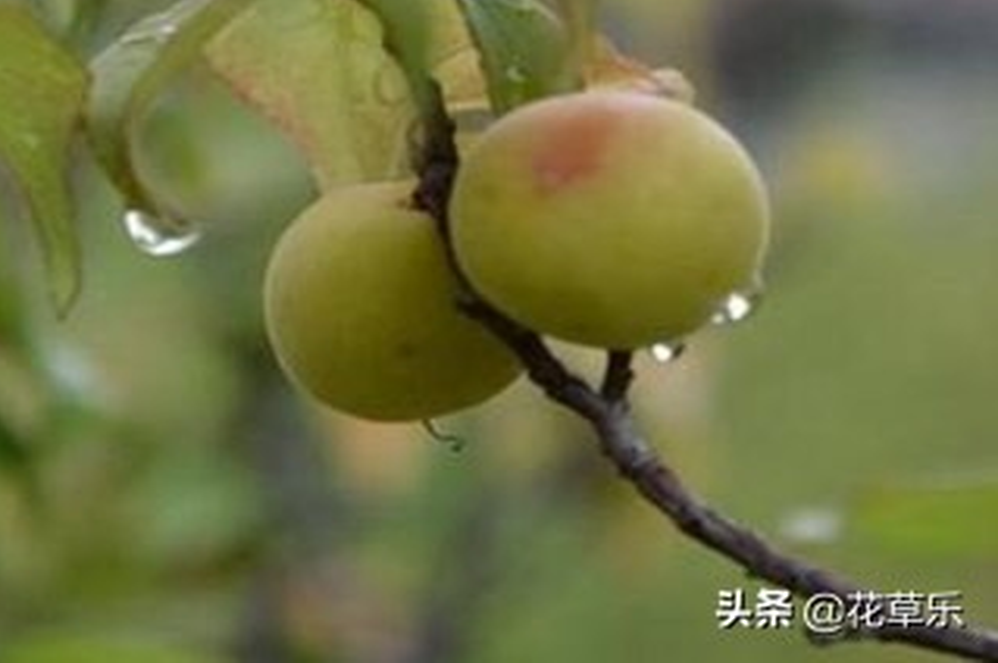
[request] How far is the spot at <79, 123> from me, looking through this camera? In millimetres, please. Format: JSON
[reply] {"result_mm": 562}
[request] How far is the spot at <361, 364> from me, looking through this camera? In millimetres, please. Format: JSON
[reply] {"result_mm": 566}
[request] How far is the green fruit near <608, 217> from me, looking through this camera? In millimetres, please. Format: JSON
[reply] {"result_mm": 536}
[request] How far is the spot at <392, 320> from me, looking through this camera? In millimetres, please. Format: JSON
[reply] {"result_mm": 563}
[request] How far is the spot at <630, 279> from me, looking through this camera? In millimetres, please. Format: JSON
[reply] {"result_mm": 536}
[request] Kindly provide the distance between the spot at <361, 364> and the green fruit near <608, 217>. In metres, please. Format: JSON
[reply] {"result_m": 0.042}
